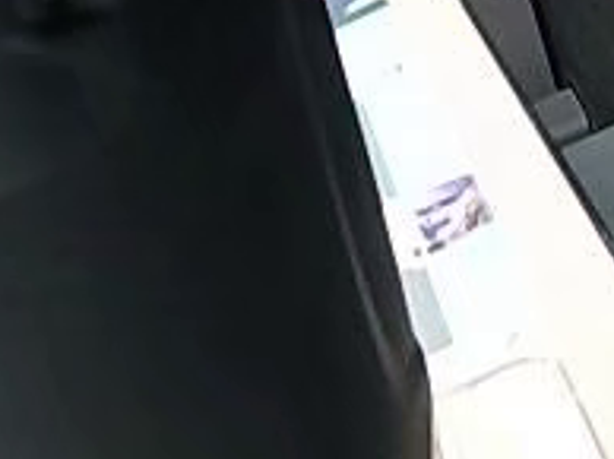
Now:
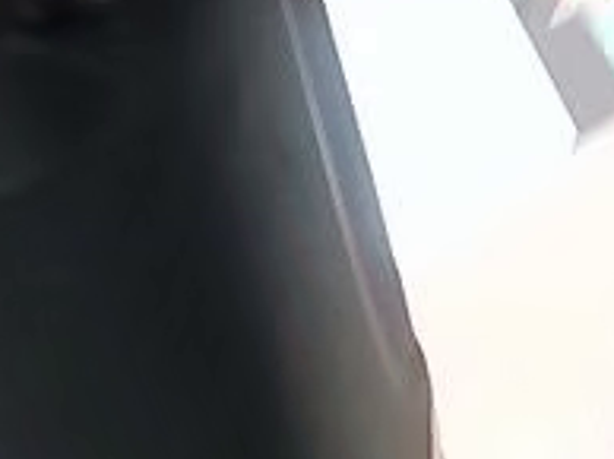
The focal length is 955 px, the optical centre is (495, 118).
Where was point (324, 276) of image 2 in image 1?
on the gripper
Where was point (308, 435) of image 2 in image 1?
on the gripper
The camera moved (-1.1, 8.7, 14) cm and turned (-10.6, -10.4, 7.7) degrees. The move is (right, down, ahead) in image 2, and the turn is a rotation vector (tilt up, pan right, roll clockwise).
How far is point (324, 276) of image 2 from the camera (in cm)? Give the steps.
In image 1: it moves with the camera, so can't triangulate
Depth by eye ~ 6.4 cm
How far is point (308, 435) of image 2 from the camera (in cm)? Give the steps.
In image 1: it moves with the camera, so can't triangulate
Depth by eye ~ 6.3 cm
